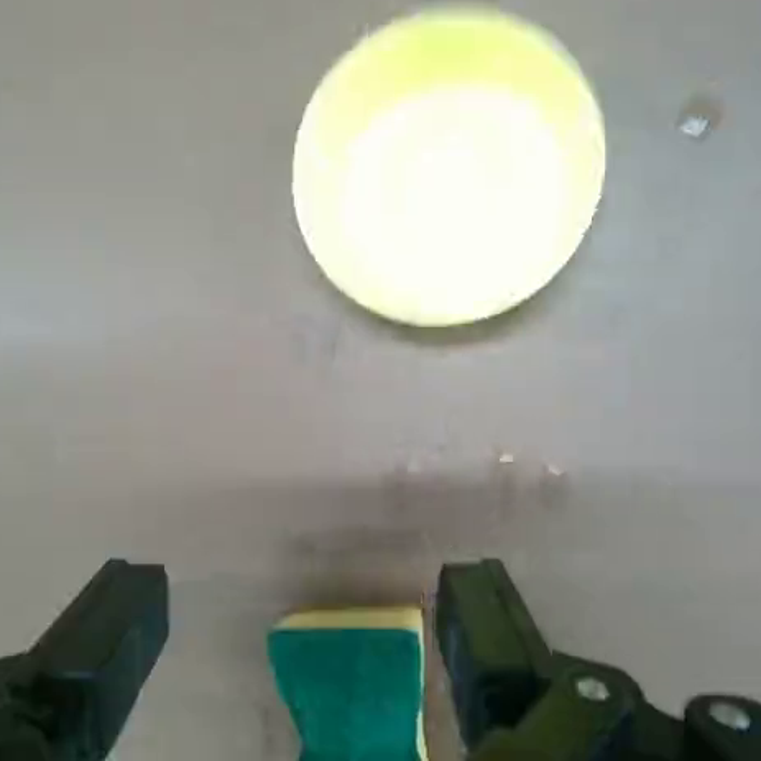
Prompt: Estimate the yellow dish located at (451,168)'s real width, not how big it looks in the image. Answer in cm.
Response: 12.0

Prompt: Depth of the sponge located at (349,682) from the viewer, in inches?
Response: 10.2

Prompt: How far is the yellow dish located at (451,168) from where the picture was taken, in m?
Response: 0.283

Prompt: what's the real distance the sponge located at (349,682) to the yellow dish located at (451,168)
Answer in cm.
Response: 22.4

